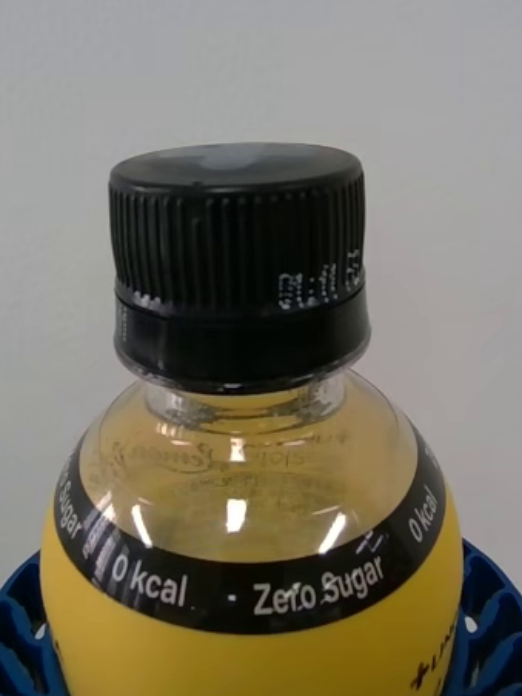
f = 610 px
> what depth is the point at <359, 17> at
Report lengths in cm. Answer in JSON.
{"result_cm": 19.3}
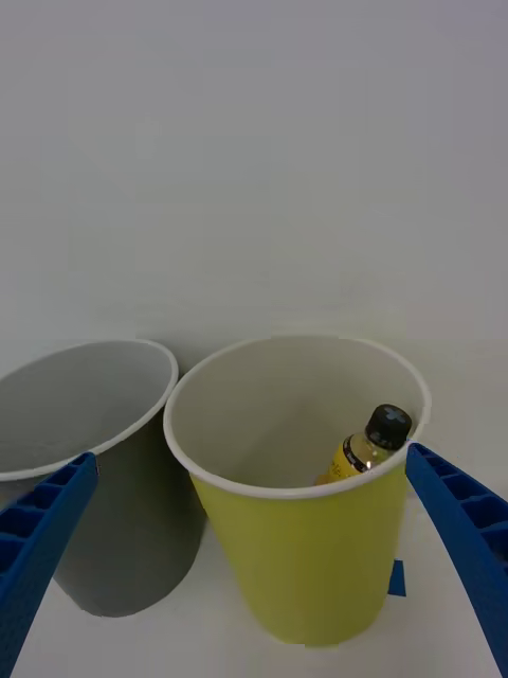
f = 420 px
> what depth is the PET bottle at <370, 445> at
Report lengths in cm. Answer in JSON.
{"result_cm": 30.0}
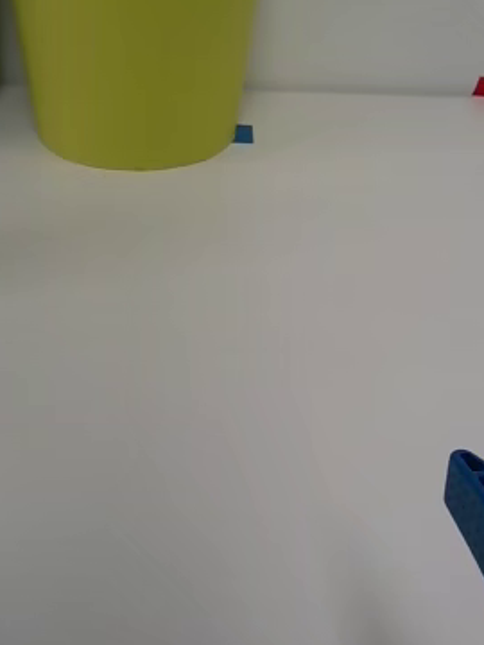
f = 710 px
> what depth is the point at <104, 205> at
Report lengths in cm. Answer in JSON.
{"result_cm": 45.0}
